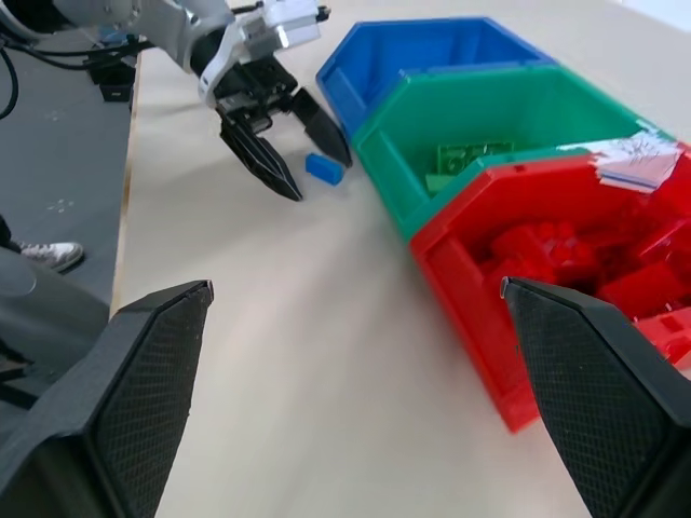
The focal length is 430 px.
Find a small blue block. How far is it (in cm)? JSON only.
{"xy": [322, 167], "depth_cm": 34.0}
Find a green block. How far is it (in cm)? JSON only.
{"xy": [529, 110], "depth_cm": 35.1}
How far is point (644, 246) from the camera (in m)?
0.25
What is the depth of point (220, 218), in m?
0.31
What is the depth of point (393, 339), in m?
0.24
